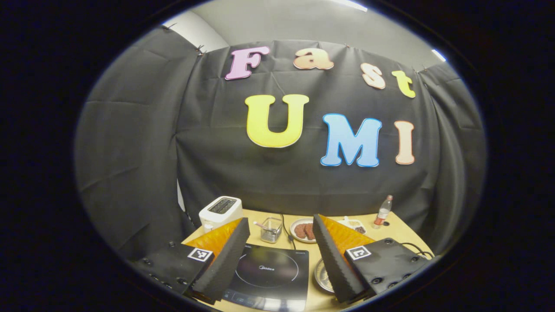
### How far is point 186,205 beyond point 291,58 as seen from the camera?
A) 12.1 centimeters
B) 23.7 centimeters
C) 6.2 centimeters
B

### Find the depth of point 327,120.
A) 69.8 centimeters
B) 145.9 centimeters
A

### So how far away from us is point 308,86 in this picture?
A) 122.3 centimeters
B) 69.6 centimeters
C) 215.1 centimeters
B

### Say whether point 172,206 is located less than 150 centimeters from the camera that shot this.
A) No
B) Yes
B

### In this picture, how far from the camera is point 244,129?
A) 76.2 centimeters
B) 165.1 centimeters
A

